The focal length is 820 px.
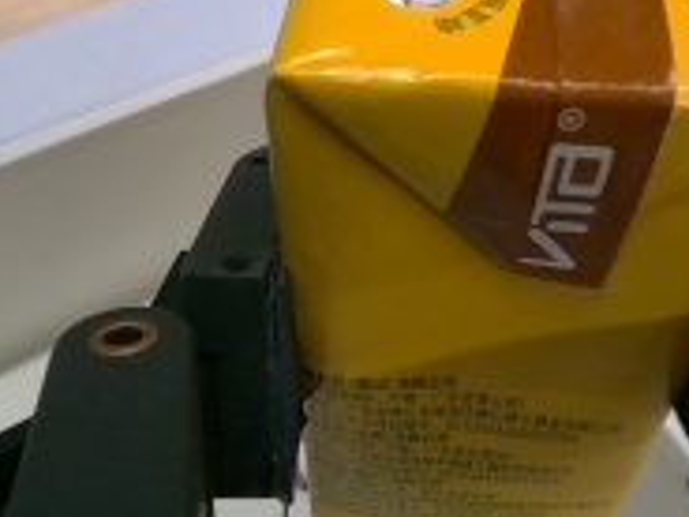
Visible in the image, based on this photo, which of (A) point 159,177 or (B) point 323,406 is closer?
(B) point 323,406

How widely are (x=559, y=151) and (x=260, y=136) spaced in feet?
0.558

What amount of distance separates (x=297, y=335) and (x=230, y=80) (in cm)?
12.6

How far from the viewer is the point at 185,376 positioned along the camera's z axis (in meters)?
0.070

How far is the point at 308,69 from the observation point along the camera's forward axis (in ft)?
0.202

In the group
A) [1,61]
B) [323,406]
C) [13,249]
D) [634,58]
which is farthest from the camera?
[1,61]

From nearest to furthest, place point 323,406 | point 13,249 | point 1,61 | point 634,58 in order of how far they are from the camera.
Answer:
point 634,58
point 323,406
point 13,249
point 1,61

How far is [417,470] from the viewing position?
0.333 ft

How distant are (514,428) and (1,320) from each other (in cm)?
17.0

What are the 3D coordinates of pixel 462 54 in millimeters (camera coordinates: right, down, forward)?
(9, -16, 62)

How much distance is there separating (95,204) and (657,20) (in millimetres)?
167

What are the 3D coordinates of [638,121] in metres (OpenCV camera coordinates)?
(0.023, -0.010, 0.060)

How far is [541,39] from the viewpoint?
63mm

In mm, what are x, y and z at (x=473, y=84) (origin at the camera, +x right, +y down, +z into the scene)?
(10, -13, 60)

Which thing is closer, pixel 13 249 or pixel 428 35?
pixel 428 35

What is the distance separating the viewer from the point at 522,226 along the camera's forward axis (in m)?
0.070

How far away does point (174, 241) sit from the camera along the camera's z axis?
24.1cm

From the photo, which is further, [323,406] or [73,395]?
[323,406]

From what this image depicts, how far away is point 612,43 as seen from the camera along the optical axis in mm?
62

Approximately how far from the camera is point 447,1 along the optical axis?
65 mm

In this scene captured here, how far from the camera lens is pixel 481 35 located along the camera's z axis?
6.3 centimetres
